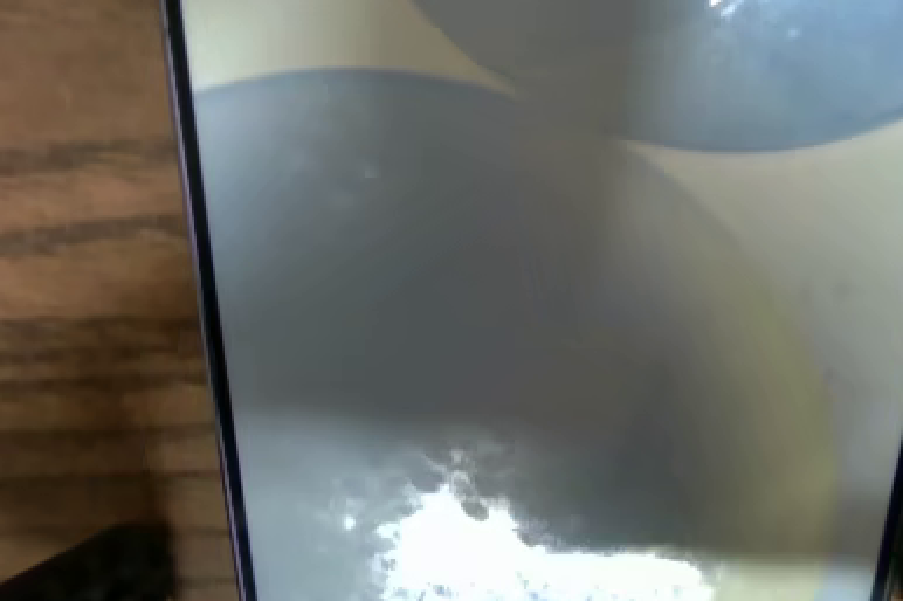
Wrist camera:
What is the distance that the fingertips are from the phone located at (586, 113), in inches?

About 2.2 inches

